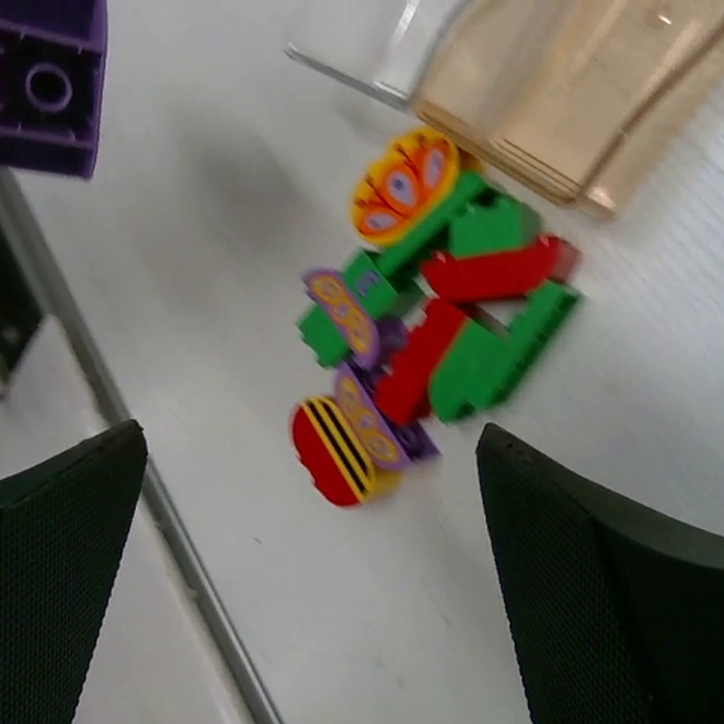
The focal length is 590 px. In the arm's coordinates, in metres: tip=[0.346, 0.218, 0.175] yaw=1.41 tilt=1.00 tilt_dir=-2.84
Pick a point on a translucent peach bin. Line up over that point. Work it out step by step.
Translucent peach bin: pixel (567, 91)
Going straight down, the gripper lands at: (497, 401)
Offset right in the picture ~ 0.023 m
Offset up in the picture ~ 0.139 m
Picture right, in the arm's axes = (cos(yaw), sin(yaw)) = (cos(1.41), sin(1.41)) = (0.160, 0.987)
Picture up, in the arm's axes = (-sin(yaw), cos(yaw)) = (-0.987, 0.160)
Move = offset right * picture right + offset up * picture up = 0.023 * (0.160, 0.987) + 0.139 * (-0.987, 0.160) = (-0.134, 0.045) m
New position = tip + move = (0.346, 0.218) + (-0.134, 0.045) = (0.212, 0.263) m
Length of the move = sqrt((-0.134)**2 + 0.045**2) = 0.141 m
Lined up before the move (within 0.02 m)? 0.141 >= 0.02, so no
